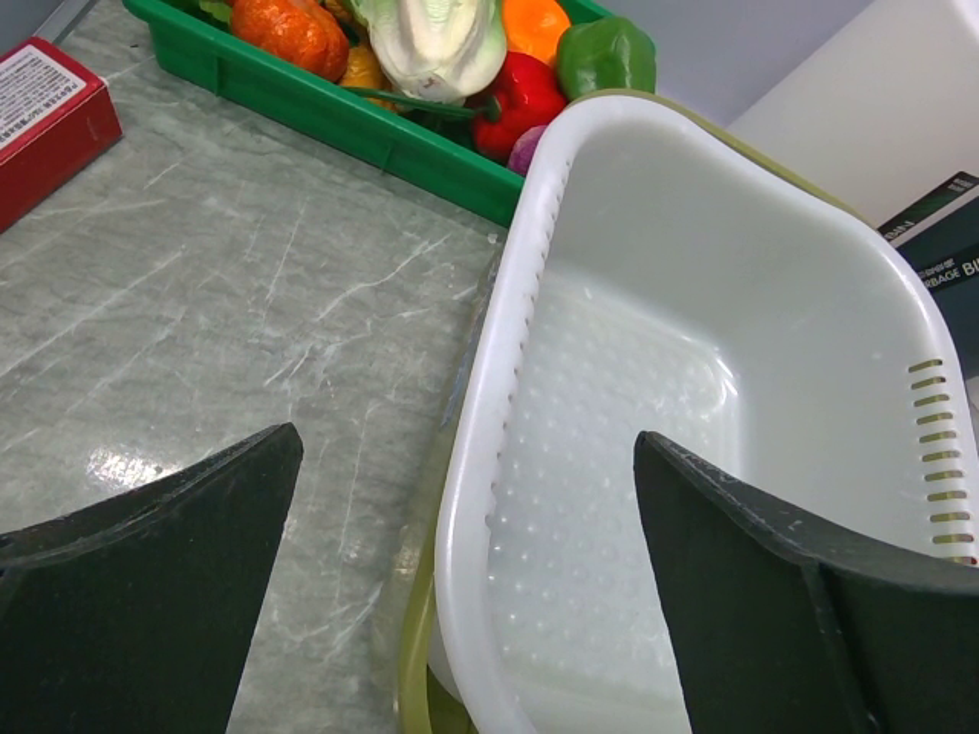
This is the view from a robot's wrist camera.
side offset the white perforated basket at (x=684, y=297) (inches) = right: 5.9
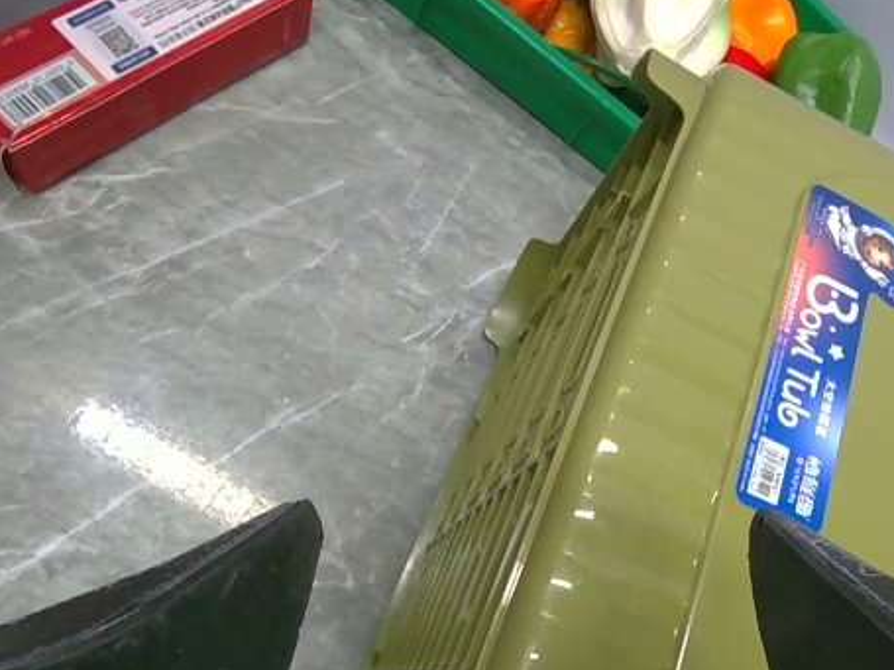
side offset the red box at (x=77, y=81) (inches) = left: 8.9
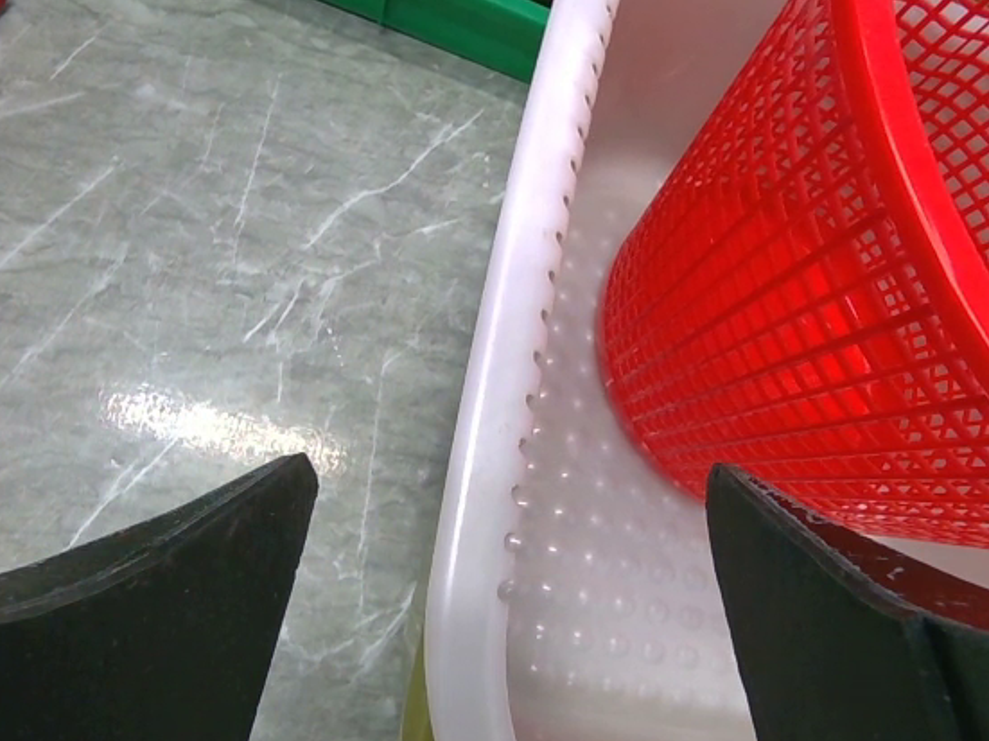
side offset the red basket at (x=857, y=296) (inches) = right: 3.2
